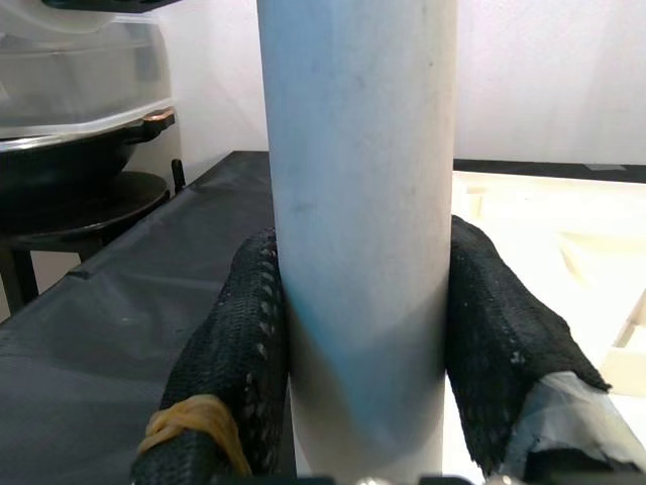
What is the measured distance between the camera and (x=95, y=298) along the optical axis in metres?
0.32

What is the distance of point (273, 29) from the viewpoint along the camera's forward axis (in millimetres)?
63

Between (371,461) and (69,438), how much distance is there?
0.20 m

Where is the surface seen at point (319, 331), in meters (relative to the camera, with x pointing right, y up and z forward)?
(-0.001, -0.016, 0.071)

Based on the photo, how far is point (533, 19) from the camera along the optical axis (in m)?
0.62

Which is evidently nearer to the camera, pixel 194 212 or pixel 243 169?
pixel 194 212

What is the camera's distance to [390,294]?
67 millimetres

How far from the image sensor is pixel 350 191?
63 millimetres

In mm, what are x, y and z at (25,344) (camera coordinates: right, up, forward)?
(-199, -71, 272)

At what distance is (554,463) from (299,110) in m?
0.06

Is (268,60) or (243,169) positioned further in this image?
(243,169)

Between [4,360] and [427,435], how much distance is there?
287 mm

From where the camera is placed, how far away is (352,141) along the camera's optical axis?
2.42 inches

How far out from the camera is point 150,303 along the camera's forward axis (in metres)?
0.32

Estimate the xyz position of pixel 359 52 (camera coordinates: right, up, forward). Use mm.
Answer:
(5, 26, 58)

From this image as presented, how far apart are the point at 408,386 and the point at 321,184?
40 millimetres

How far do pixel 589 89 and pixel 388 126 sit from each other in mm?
749

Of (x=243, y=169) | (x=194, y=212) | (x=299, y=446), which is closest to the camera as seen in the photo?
(x=299, y=446)

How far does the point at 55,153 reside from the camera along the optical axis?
492 millimetres

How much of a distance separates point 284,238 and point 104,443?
0.20 m

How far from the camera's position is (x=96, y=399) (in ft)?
0.75

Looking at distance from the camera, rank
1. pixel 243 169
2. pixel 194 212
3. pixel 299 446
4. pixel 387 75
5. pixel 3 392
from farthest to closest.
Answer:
pixel 243 169, pixel 194 212, pixel 3 392, pixel 299 446, pixel 387 75

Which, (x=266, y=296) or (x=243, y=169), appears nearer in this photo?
(x=266, y=296)
